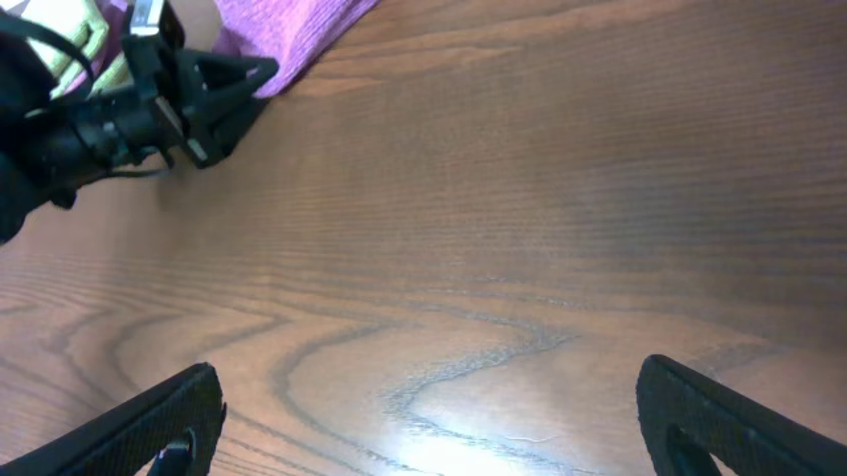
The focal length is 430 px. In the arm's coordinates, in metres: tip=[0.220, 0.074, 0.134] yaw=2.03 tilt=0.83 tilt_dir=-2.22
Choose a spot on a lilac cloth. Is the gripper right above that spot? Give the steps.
Lilac cloth: at (286, 31)
Going straight down, the gripper lands at: (545, 380)
Gap right in the picture: about -0.192 m
Gap up in the picture: about 0.280 m
Picture right, in the arm's axes = (cos(yaw), sin(yaw)) = (cos(2.03), sin(2.03)) = (-0.443, 0.896)
Picture up, in the arm's axes = (-sin(yaw), cos(yaw)) = (-0.896, -0.443)
Move = gap right * picture right + gap up * picture up = -0.192 * (-0.443, 0.896) + 0.280 * (-0.896, -0.443) = (-0.166, -0.296) m
Target = tip + move = (0.220, 0.074) + (-0.166, -0.296) = (0.054, -0.222) m
Length of the move = sqrt((-0.166)^2 + (-0.296)^2) = 0.339 m
Lined up (within 0.02 m)? 0.339 >= 0.02, so no
